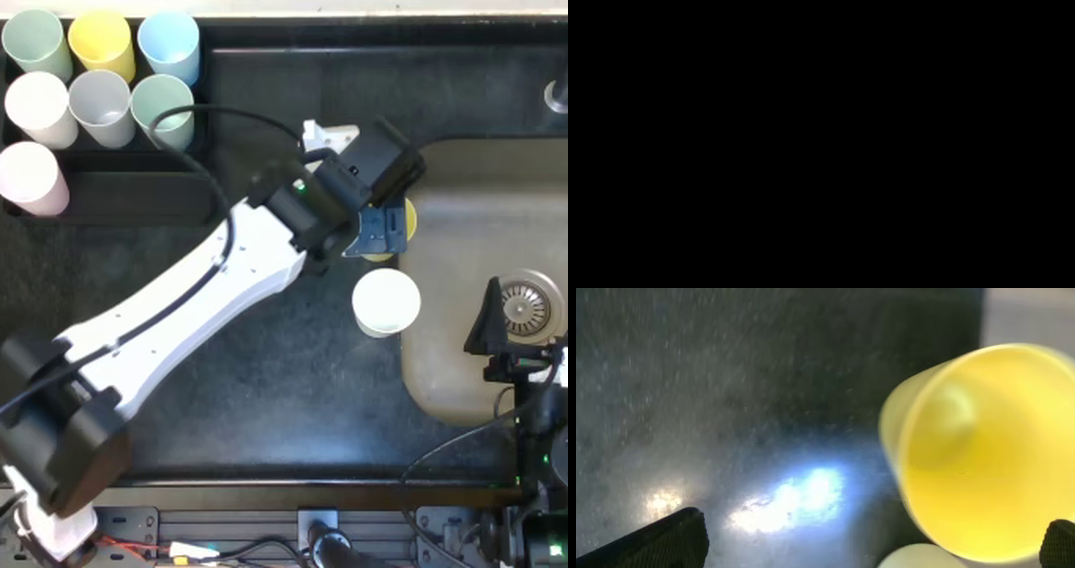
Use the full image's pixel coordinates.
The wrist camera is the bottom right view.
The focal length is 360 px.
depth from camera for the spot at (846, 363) 191 millimeters.
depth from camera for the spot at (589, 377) 180 millimeters.
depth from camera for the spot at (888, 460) 198 millimeters.
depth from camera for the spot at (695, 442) 189 millimeters.
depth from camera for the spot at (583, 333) 177 millimeters.
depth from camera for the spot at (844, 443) 196 millimeters.
